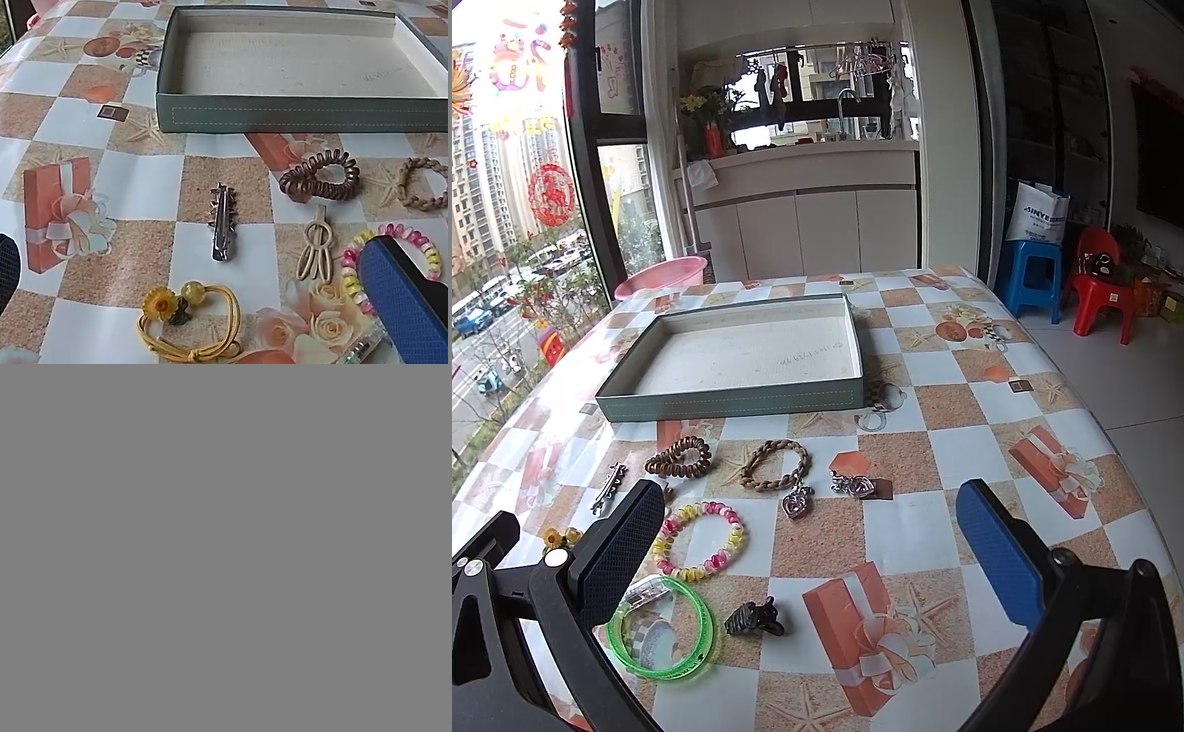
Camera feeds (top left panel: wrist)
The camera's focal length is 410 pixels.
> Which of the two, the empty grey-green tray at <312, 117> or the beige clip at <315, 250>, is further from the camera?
the empty grey-green tray
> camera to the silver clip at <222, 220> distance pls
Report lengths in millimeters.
257 mm
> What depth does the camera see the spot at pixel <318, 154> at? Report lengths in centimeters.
29.1 cm
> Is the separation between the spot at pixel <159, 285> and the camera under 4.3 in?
no
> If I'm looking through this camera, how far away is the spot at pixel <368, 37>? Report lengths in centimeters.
48.3 cm
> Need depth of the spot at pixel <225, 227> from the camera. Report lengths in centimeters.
25.4 cm
